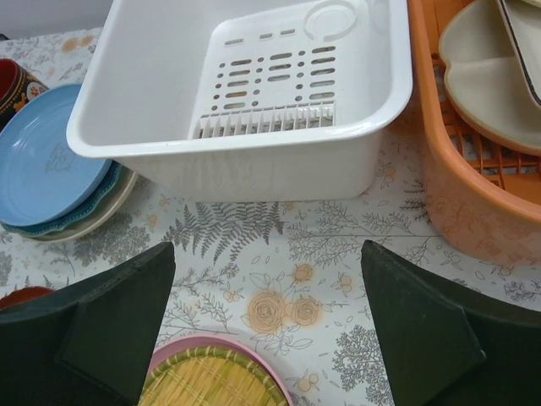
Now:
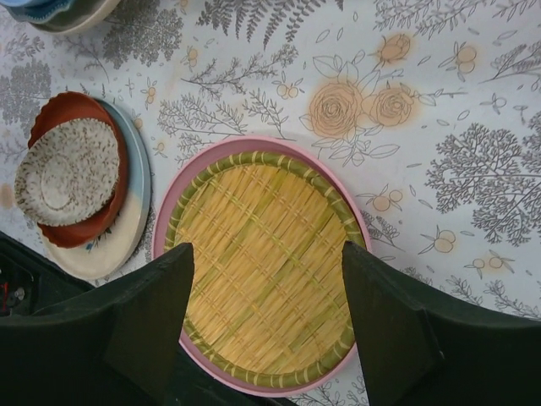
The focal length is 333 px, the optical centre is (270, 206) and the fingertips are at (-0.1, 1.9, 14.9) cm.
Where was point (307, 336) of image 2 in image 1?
out of view
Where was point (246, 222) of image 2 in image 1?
out of view
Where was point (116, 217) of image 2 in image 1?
out of view
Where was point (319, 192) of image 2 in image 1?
[259, 380]
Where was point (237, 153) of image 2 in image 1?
[193, 347]
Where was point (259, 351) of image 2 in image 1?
out of view
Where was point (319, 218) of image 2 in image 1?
[259, 402]
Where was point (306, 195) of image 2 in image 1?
[248, 382]
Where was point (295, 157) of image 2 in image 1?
[239, 351]
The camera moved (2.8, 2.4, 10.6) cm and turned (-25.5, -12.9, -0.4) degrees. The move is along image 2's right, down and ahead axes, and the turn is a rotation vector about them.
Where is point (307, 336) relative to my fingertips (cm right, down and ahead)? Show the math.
In image 1: out of view, so can't triangulate
Depth by eye: about 24.0 cm
Right of the camera = (x - centre x) * depth / focal length = (307 - 270) * 24.0 / 333 = 2.7 cm
Down from the camera = (y - centre y) * depth / focal length = (336 - 206) * 24.0 / 333 = 9.4 cm
Offset = (right, down, depth) - fingertips = (2.7, 9.4, 24.0) - (-0.1, 1.9, 14.9) = (2.8, 7.5, 9.1) cm
Between the fingers? no
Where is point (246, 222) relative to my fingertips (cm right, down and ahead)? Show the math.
In image 1: out of view, so can't triangulate
Depth by eye: about 26.8 cm
Right of the camera = (x - centre x) * depth / focal length = (246 - 270) * 26.8 / 333 = -1.9 cm
Down from the camera = (y - centre y) * depth / focal length = (222 - 206) * 26.8 / 333 = 1.3 cm
Offset = (right, down, depth) - fingertips = (-1.9, 1.3, 26.8) - (-0.1, 1.9, 14.9) = (-1.8, -0.6, 11.9) cm
Between the fingers? no
